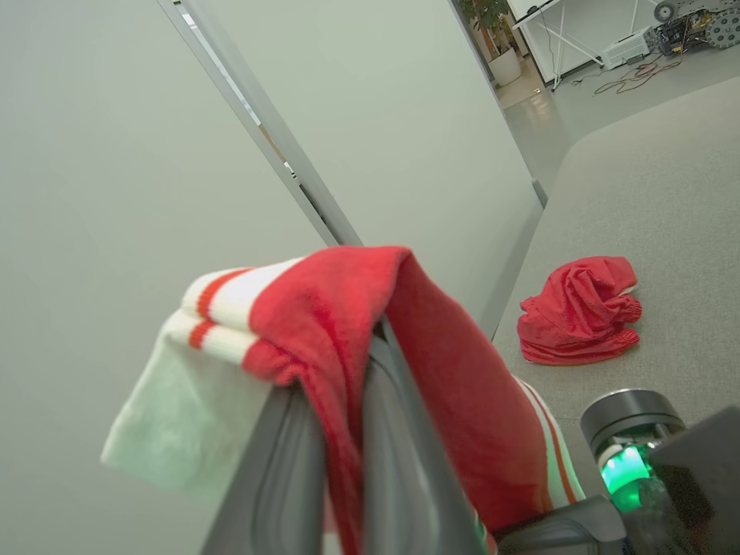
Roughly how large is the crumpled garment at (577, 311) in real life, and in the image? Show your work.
Physical size ≈ 13.9 cm
Edge pixels: (569, 262), (587, 363)
Size in pixels = √((587 - 569)² + (363 - 262)²) = 103 px
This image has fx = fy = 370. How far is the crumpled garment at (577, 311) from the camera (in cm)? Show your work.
Depth = focal length · physical size / size in pixels = 370 · 13.9 / 103 = 49.9 cm
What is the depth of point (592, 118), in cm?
246.5
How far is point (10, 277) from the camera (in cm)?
41.3
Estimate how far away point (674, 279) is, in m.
0.513
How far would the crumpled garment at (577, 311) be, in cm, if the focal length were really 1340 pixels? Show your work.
Depth = focal length · physical size / size in pixels = 1340 · 13.9 / 103 = 180.8 cm
